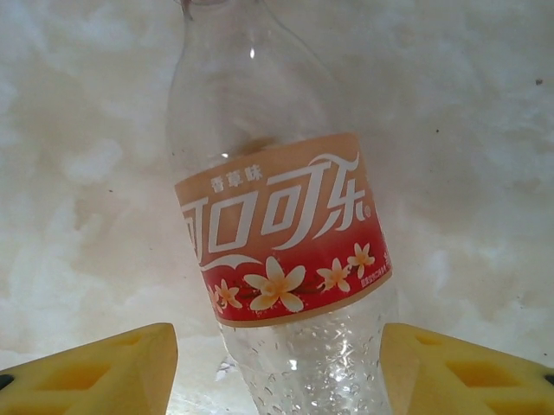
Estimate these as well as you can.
(1) Approach-axis distance from fingertips to the bottle at (272, 188), please. Answer in cm.
Solution: 1.0 centimetres
(2) What two moves in the plane at right angles to the fingers would put the TCP in line with the bottle at (272, 188)? Answer in cm.
Solution: left 0.2 centimetres; up 4.1 centimetres
